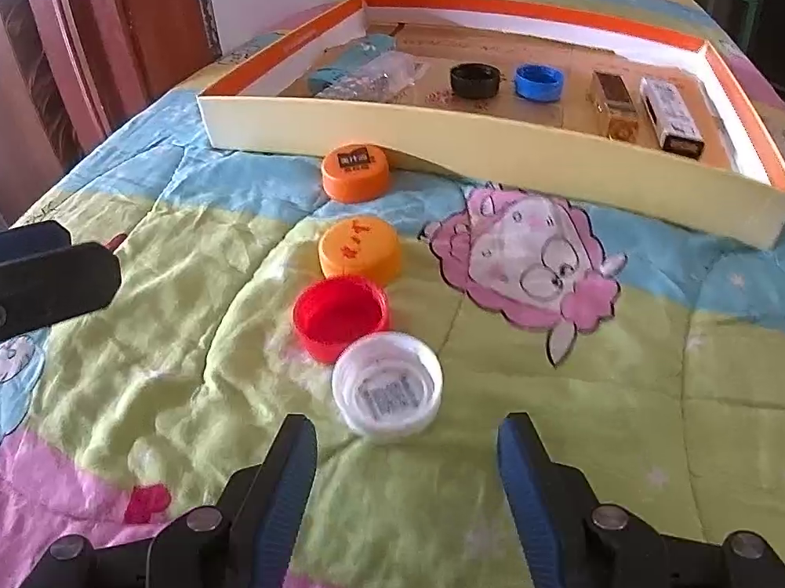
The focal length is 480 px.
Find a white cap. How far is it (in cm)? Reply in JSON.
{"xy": [387, 381], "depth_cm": 13.8}
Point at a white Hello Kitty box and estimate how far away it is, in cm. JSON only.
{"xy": [269, 108], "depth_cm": 21.6}
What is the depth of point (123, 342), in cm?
16.0
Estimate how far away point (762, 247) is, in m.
0.18
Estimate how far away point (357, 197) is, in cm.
20.5
